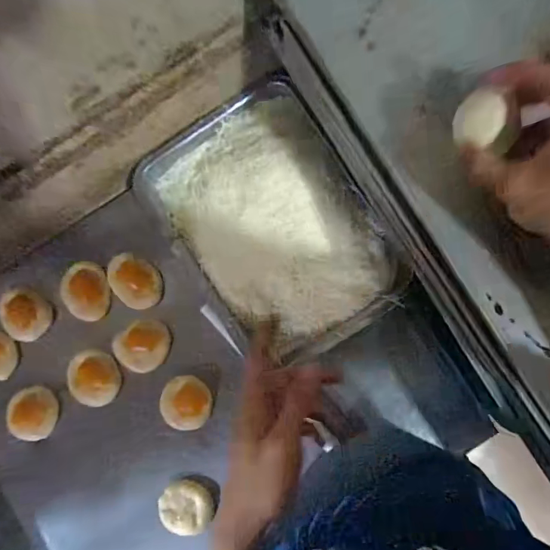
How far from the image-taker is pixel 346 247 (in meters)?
0.562

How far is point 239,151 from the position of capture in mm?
576

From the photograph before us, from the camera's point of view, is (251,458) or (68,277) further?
(68,277)

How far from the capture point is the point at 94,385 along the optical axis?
0.595 metres

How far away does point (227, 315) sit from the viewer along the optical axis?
0.570 m

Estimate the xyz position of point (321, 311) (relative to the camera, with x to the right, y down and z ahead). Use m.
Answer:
(0.064, 0.051, 0.583)

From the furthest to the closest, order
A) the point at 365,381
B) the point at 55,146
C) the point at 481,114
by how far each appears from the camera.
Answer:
1. the point at 365,381
2. the point at 55,146
3. the point at 481,114

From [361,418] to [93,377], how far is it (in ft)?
1.219

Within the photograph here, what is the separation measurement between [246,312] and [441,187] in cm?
28.4

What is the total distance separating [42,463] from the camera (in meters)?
0.608

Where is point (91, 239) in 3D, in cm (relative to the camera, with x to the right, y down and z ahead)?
(-26.7, -4.9, 66.3)

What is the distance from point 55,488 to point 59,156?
449 mm

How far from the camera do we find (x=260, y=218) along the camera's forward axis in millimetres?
567

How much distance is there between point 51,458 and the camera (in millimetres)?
611

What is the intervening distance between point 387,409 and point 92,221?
19.50 inches

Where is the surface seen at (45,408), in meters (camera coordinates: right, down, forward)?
(-0.320, 0.189, 0.613)

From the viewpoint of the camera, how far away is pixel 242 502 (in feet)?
0.946

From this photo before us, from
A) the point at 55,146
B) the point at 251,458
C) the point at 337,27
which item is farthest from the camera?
the point at 55,146

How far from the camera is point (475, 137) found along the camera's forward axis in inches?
12.96

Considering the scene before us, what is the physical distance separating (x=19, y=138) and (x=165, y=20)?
20.0 centimetres

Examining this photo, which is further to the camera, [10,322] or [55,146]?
[10,322]

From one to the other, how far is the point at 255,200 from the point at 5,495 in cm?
53.4

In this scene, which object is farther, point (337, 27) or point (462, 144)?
point (337, 27)
